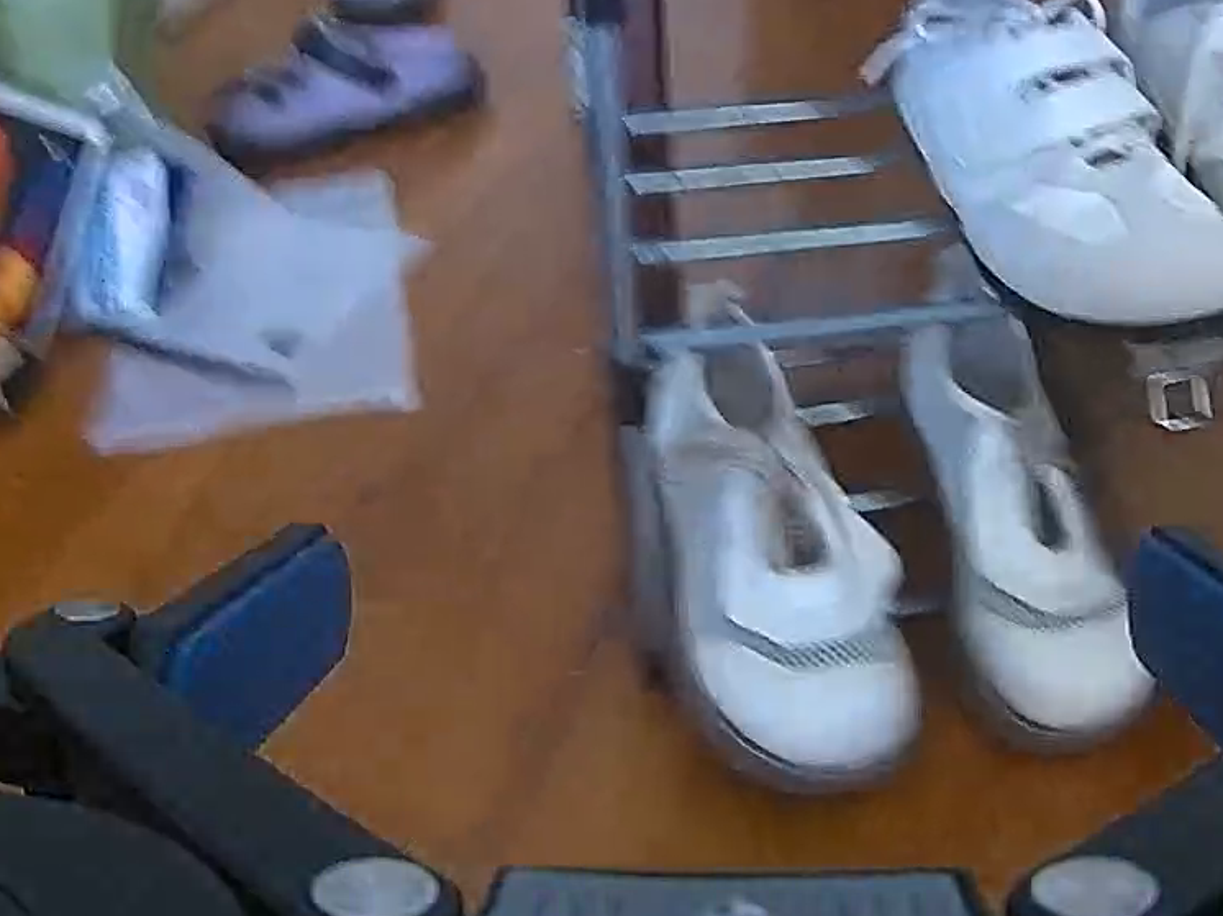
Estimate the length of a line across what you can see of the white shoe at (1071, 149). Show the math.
Physical size: about 10.6 cm
Endpoints: (957, 219), (1148, 103)
Size in the image = sqrt((1148 - 957)^2 + (219 - 103)^2) = 223 px
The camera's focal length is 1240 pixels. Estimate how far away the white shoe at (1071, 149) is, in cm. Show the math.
Depth = focal length * physical size / size in the image = 1240 * 10.6 / 223 = 58.9 cm
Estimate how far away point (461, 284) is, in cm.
90.7
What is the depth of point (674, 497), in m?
0.617
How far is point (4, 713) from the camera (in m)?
0.083
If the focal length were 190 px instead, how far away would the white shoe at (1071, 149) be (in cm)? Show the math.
Depth = focal length * physical size / size in the image = 190 * 10.6 / 223 = 9.0 cm
